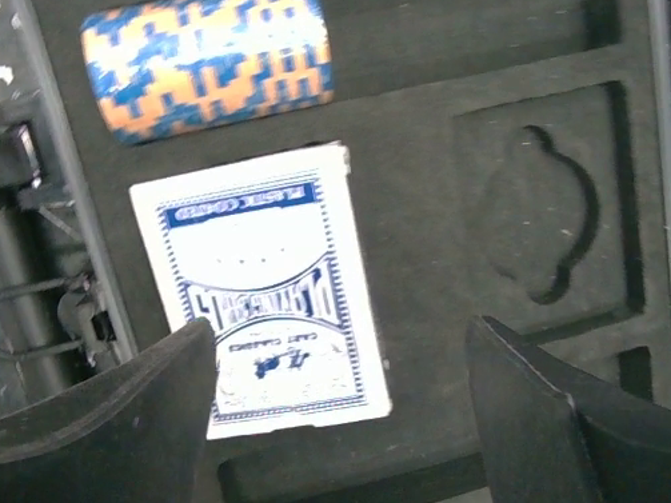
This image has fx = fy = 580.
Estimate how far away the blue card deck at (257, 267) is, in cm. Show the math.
Real size ≈ 9.2 cm
Edge pixels: (236, 163), (290, 427)
Size in the image = √((290 − 236)² + (427 − 163)²) = 269 px
Distance = focal length × real size / size in the image = 580 × 9.2 / 269 = 19.8 cm
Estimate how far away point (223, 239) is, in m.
0.185
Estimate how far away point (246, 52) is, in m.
0.165
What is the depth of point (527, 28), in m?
0.215
